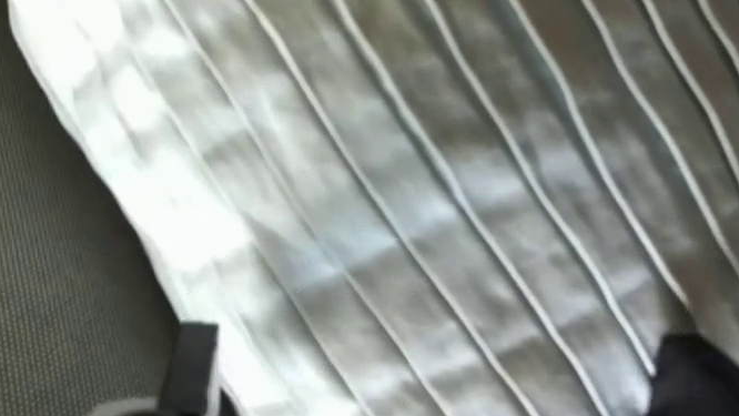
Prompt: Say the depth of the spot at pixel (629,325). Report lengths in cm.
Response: 17.5 centimetres.

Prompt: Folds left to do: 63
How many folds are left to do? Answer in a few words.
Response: 63 folds

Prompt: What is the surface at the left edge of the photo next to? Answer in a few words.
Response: a shiny, ridged silvery sheet

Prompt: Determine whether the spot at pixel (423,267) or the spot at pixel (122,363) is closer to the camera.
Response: The spot at pixel (423,267).

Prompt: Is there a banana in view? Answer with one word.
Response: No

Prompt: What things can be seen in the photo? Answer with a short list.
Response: silvery lined material, dark textured surface, black gripper tips

